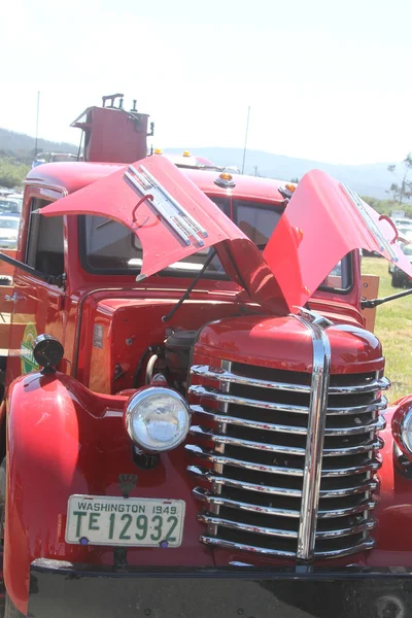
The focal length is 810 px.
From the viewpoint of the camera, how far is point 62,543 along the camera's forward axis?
124 inches

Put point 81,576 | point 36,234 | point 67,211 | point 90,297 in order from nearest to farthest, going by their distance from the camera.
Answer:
point 81,576 → point 67,211 → point 90,297 → point 36,234

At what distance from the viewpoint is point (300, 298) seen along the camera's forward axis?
374 centimetres

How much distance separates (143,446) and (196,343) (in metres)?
0.56

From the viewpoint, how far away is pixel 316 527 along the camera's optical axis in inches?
133

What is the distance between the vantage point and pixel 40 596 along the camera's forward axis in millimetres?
2990

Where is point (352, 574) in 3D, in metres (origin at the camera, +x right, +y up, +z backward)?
(0.57, -1.03, -3.16)

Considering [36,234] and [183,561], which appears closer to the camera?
[183,561]

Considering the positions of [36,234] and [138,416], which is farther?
[36,234]

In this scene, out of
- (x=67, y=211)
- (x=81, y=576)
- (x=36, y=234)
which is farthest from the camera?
(x=36, y=234)

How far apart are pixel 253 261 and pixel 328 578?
1.54 meters

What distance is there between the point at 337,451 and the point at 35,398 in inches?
52.5

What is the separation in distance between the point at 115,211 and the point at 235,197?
146 cm

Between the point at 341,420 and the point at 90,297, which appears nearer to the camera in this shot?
the point at 341,420

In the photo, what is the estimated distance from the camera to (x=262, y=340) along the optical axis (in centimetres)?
337

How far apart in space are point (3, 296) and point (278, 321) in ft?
13.6

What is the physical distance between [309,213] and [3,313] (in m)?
4.36

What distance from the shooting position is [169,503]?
3256 millimetres

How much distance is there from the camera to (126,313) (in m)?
4.10

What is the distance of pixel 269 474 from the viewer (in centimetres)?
336

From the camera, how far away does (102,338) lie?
13.8ft

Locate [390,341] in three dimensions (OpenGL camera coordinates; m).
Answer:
(3.01, -0.53, -13.20)

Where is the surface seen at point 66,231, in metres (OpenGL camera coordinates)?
(-0.81, 0.45, -4.68)
